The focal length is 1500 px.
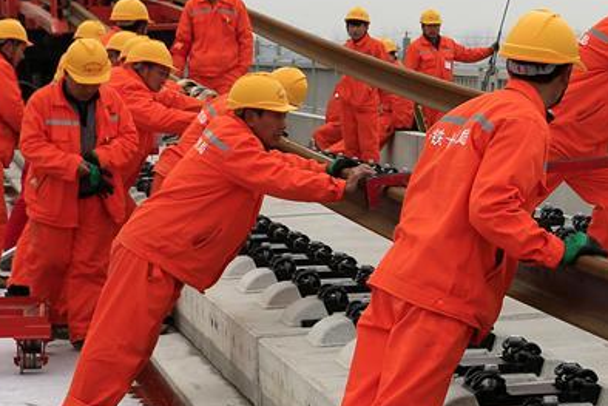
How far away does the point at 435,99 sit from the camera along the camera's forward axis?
9097 mm

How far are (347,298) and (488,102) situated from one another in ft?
8.64

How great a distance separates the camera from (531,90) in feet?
15.2

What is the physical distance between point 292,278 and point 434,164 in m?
3.29

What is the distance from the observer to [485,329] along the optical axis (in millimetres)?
4696

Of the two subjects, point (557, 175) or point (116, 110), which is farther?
point (116, 110)

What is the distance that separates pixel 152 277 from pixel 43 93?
2.24 metres

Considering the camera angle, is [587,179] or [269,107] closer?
[269,107]

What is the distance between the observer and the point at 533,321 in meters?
7.17

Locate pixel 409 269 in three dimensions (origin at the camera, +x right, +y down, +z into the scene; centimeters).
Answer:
(32, 20, 454)

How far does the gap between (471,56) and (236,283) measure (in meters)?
8.09

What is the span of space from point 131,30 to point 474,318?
8.40 metres

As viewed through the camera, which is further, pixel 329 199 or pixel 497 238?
pixel 329 199

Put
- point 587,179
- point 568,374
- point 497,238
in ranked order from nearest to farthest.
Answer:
point 497,238 < point 568,374 < point 587,179

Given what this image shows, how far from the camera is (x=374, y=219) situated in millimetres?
6462

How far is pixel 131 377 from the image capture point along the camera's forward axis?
6506 millimetres

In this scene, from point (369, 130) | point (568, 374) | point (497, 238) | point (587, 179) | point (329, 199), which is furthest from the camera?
point (369, 130)

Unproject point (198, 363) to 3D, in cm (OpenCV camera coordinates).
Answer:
(-55, 84, 788)

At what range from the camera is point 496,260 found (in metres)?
4.63

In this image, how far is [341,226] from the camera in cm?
1072

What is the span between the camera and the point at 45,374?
788 cm

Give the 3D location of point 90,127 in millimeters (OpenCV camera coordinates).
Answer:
(-1190, -422, 8350)

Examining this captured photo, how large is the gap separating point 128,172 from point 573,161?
10.7ft
